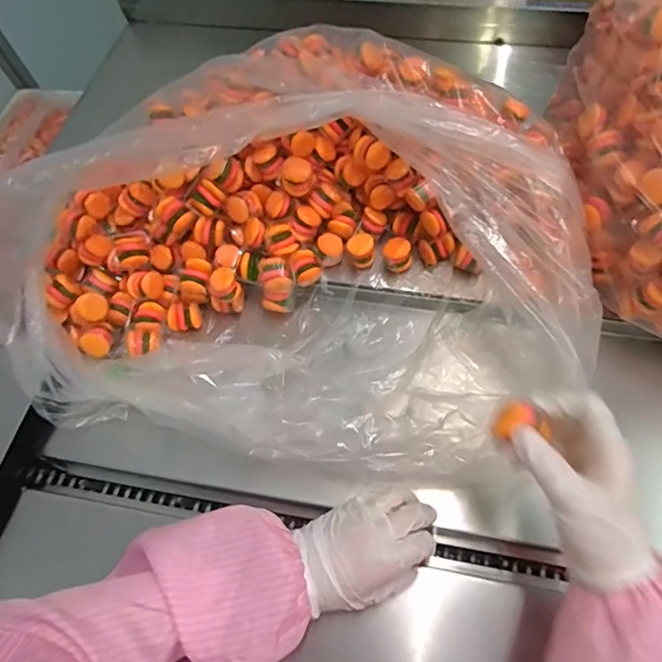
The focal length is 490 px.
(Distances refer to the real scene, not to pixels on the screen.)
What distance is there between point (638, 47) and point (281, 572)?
0.520m

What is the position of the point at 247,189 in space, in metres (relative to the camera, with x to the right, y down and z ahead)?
(-0.091, -0.156, 0.553)

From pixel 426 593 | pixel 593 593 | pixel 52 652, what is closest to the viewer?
pixel 593 593

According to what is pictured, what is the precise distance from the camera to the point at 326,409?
456mm

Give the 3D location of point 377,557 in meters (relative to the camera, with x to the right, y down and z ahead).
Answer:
(0.036, 0.172, 0.365)

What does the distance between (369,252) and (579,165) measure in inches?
9.01

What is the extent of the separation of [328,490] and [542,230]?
31.3 cm

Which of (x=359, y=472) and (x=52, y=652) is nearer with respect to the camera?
(x=52, y=652)

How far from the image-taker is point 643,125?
40.6 cm

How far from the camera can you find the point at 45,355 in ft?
1.637

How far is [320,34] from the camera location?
532 mm

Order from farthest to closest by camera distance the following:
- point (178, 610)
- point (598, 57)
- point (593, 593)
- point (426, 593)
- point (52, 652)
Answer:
point (598, 57) > point (426, 593) > point (178, 610) > point (52, 652) > point (593, 593)

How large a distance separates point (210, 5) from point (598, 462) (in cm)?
79.5

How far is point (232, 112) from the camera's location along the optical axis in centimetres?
46.7

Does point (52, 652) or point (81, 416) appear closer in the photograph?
point (52, 652)

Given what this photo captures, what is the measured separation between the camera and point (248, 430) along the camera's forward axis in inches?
17.35

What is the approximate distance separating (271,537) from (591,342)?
1.089 ft

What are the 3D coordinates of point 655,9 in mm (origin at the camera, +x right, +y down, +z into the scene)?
(272, -267, 396)

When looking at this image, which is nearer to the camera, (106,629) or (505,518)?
(106,629)

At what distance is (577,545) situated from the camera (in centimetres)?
28.2

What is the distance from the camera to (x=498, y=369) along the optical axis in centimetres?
50.7

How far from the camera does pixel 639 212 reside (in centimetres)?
42.6

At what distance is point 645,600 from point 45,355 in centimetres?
53.0
